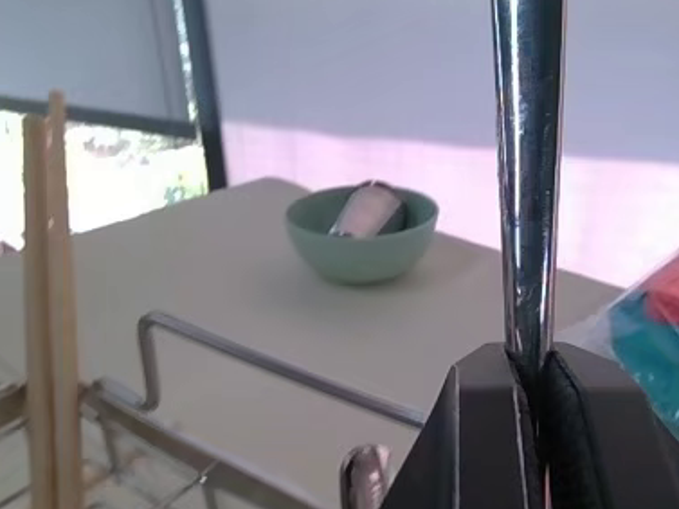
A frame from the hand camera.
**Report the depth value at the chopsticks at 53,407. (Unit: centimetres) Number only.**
23.5

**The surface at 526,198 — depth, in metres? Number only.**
0.082

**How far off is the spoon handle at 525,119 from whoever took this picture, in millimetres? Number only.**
79

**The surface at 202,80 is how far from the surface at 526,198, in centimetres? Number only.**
115.2

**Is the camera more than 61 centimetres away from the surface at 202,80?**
yes

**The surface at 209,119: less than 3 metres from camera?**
yes

